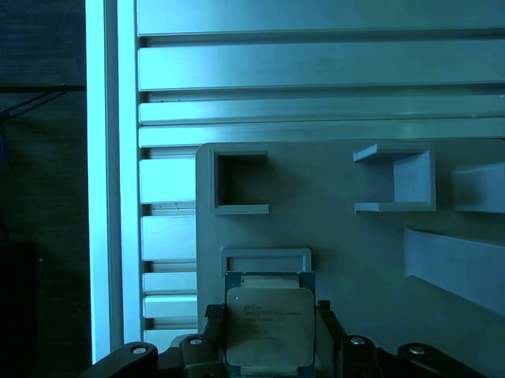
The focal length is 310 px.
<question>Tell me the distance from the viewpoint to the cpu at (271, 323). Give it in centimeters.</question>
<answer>Approx. 14 cm.</answer>
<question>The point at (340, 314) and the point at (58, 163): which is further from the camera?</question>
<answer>The point at (58, 163).</answer>
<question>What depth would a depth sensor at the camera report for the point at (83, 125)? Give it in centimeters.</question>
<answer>Approx. 108 cm.</answer>
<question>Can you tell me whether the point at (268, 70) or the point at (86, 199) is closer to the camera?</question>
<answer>The point at (268, 70).</answer>
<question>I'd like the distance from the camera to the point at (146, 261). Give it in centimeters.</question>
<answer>Approx. 22 cm.</answer>
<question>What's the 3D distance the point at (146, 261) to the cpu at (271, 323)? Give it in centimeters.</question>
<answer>Approx. 11 cm.</answer>
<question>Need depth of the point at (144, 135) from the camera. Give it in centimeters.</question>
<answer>Approx. 22 cm.</answer>
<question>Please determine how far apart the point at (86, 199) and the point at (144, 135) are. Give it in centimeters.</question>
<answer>Approx. 98 cm.</answer>
